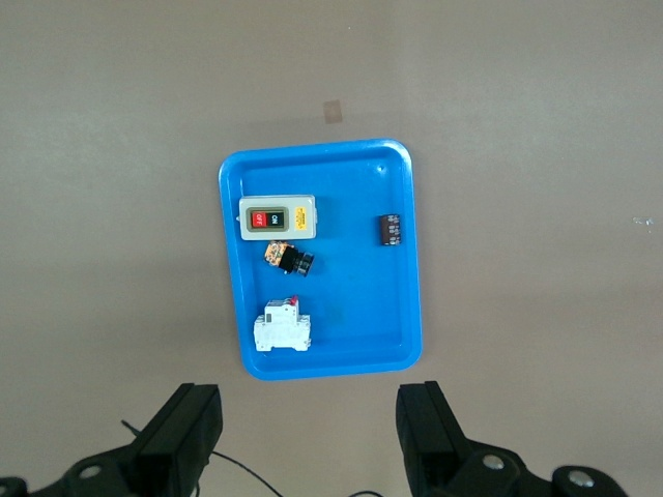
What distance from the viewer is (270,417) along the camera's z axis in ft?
2.085

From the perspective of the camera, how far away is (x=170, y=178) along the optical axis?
22.62 inches

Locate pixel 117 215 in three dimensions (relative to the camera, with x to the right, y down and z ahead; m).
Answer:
(-0.318, -0.054, 0.583)

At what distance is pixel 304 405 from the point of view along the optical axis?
632mm

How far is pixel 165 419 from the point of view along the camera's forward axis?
18.2cm

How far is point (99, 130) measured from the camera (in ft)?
1.850

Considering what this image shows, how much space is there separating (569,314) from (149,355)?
0.647m

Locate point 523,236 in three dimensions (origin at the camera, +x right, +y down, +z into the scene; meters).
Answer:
(0.278, -0.024, 0.588)

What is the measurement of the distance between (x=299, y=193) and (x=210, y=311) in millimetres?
224

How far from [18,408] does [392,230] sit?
2.135ft

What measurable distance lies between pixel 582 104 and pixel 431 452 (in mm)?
582

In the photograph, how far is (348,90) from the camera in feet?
1.820

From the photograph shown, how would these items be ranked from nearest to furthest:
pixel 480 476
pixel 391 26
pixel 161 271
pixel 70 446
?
pixel 480 476, pixel 391 26, pixel 161 271, pixel 70 446

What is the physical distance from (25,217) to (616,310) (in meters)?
0.895

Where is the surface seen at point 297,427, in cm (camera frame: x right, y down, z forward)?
(-5.9, 27.8, 63.8)

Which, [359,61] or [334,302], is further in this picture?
[334,302]

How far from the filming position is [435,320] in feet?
1.999

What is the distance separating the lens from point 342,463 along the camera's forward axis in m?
0.648

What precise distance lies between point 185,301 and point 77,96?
326 mm

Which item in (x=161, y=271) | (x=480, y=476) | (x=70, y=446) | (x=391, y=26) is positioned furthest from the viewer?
(x=70, y=446)

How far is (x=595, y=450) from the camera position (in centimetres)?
64.4

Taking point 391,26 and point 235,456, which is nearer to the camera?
point 391,26

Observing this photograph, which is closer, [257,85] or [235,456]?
[257,85]
